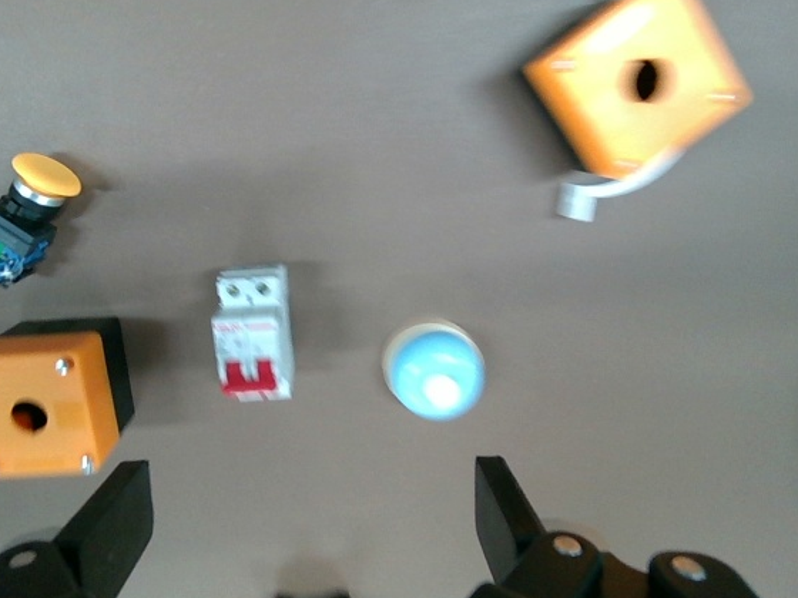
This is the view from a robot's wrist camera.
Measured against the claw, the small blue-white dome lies right.
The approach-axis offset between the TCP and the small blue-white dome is 17.6 cm.
